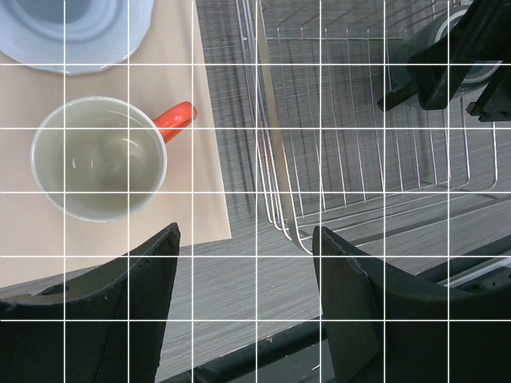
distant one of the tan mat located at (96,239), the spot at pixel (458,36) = The tan mat located at (96,239)
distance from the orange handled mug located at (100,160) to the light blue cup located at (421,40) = 347 millimetres
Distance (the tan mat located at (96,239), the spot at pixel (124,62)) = 168 millimetres
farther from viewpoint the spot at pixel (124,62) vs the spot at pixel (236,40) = The spot at pixel (236,40)
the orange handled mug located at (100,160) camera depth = 290 millimetres
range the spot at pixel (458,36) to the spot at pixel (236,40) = 209 millimetres
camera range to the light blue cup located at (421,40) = 327 millimetres
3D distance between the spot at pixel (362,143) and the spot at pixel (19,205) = 378 millimetres
